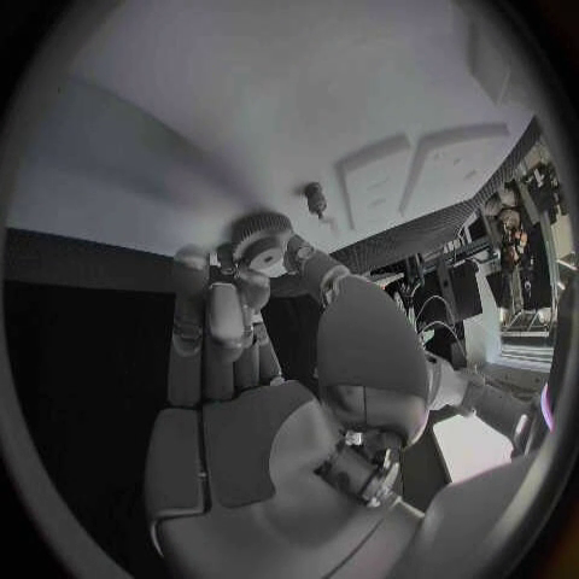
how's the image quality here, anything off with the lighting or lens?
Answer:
It's a dim, washed-out fisheye view with dark corners and soft focus in places.
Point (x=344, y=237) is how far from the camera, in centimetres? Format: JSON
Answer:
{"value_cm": 21.4}
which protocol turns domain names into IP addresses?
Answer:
DNS
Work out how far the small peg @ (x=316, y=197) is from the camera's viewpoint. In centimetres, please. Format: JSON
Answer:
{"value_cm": 10.4}
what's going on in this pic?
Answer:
A grey robotic hand is holding a round toothed gear at a pale work surface, with a small dark peg nearby and lab-type equipment in the background.
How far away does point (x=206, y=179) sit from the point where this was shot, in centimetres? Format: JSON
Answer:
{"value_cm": 7.9}
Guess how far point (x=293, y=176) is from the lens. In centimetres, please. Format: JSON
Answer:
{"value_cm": 9.6}
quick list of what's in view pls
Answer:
robot hand, toothed gear, small dark peg, pale work surface, background equipment
